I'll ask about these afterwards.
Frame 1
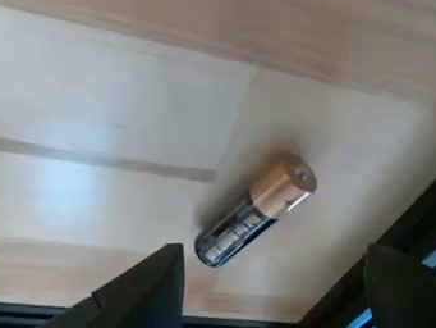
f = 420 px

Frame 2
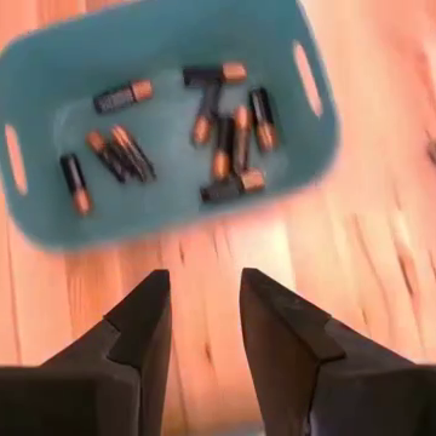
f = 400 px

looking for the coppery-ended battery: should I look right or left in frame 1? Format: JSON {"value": "right"}
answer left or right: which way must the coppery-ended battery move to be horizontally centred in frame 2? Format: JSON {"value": "right"}
